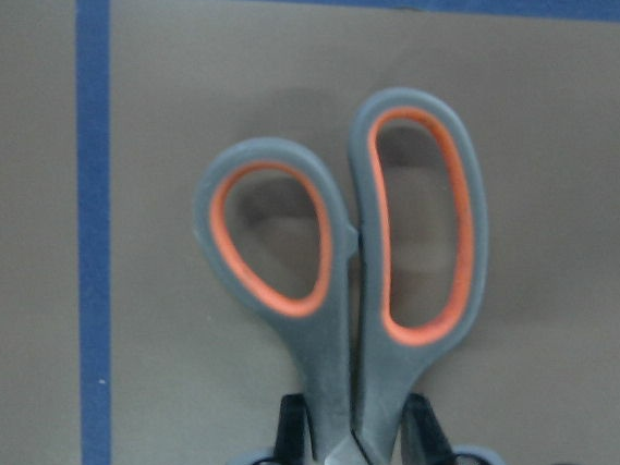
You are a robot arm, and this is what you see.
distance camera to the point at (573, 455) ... 16.3 cm.
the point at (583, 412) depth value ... 16.1 cm.
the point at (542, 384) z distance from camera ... 16.0 cm.
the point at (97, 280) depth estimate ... 16.0 cm.
